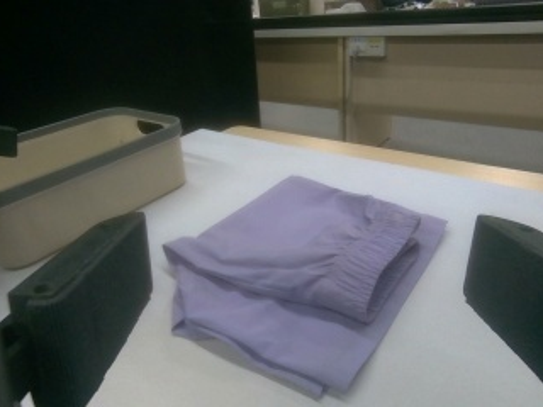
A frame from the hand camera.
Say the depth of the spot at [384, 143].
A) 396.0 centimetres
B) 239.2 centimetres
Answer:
B)
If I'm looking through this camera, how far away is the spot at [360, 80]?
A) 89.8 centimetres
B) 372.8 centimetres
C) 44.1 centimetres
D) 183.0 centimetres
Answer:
D)
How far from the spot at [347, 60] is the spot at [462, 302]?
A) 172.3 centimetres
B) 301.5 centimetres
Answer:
A)
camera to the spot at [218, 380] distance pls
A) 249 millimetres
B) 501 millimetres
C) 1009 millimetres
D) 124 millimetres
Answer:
A)
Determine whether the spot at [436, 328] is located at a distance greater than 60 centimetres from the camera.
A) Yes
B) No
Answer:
B)
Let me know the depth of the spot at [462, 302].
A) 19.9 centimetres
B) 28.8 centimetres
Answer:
B)
